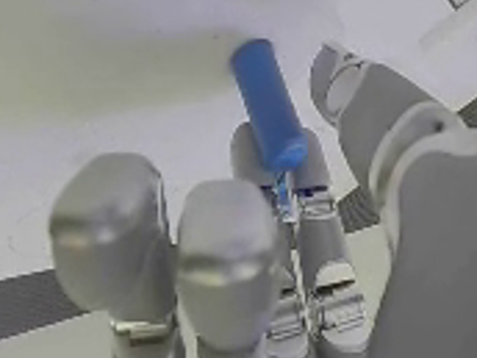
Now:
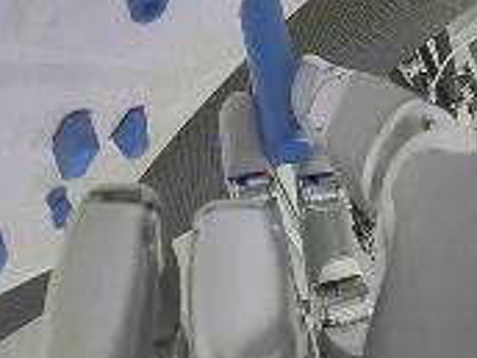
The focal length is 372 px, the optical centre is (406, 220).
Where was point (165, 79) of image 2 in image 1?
[447, 90]
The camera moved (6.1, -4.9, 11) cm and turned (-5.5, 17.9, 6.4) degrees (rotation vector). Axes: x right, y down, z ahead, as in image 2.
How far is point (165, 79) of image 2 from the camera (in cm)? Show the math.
Same point in image 1: (447, 90)
Lens distortion: too large to triangulate
Depth by eye ~ 17.1 cm
